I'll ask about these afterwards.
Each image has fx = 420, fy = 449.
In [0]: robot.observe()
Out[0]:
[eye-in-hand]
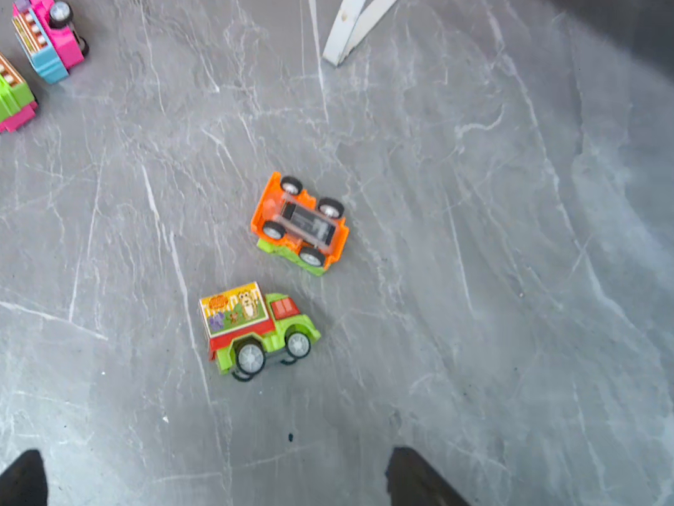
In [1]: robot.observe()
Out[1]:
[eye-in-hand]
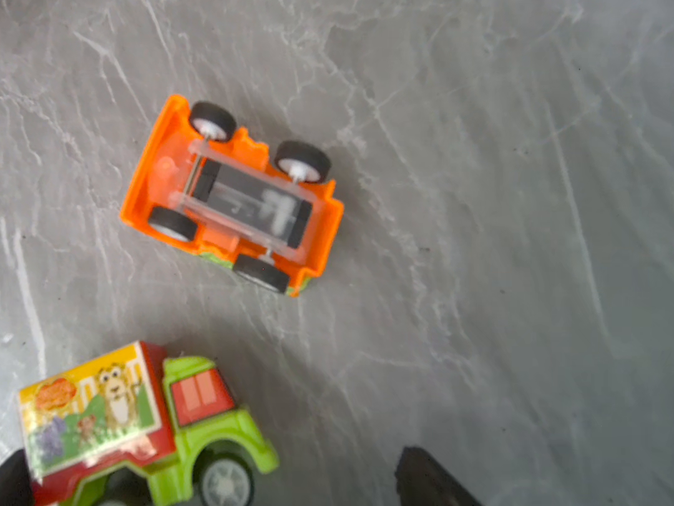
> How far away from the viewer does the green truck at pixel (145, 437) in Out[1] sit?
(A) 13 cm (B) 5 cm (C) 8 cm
(C)
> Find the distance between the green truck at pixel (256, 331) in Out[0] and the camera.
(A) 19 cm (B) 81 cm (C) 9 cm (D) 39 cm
(A)
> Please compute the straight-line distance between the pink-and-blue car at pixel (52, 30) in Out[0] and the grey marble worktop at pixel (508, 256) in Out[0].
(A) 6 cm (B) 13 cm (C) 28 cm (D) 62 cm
(C)
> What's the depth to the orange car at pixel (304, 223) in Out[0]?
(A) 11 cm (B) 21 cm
(B)
